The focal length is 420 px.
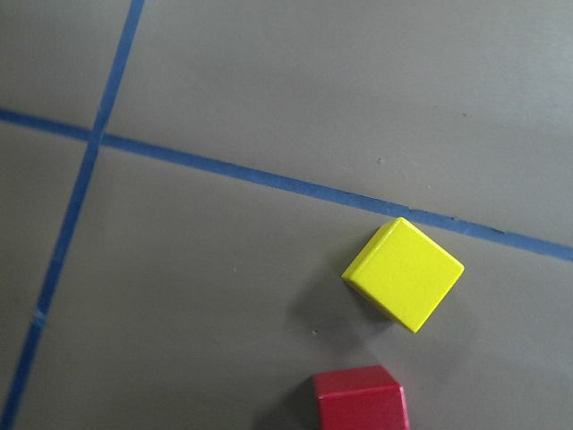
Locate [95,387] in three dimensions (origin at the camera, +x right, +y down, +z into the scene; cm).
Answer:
(-13.0, 11.6, 28.3)

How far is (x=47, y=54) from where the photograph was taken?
1.024 feet

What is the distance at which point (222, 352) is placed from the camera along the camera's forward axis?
285mm

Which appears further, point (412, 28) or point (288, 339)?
point (412, 28)

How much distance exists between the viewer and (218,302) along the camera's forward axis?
0.948ft

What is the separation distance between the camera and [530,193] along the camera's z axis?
0.964 ft

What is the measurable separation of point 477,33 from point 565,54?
0.07m

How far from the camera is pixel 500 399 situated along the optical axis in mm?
278

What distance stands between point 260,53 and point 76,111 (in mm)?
143

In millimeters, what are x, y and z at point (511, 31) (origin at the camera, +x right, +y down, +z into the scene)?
(167, -138, 308)

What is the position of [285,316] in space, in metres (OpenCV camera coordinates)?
(-0.001, 0.068, 0.287)

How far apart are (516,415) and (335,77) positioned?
264mm

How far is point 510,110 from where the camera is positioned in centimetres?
30.1

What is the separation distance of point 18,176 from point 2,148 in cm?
2.5

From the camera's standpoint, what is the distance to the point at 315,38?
0.31m

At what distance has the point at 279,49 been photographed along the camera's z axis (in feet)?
1.01

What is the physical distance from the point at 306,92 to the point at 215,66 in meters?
0.07

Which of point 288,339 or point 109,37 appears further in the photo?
point 109,37

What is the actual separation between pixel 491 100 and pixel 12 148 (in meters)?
0.35

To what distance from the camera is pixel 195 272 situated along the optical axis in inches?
11.48

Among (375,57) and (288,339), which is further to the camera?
(375,57)
